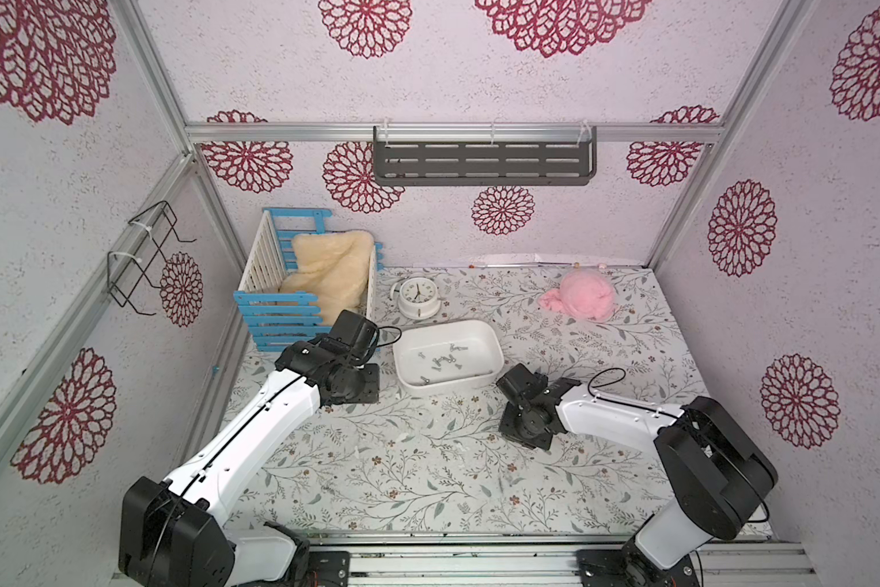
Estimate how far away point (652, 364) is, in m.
1.036
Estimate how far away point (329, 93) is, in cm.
90.6
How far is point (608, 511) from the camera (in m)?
0.825
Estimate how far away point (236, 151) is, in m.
0.999
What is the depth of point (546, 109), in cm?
93.8
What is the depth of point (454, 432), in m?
0.930
